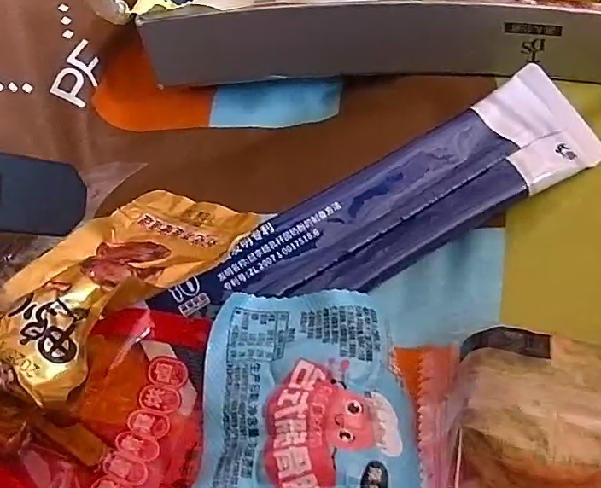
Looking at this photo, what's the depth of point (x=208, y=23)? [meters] 0.253m
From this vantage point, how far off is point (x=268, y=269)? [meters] 0.194m
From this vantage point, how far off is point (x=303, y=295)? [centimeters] 19.4cm
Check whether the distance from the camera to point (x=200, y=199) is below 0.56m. yep
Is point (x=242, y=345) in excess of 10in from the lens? nope
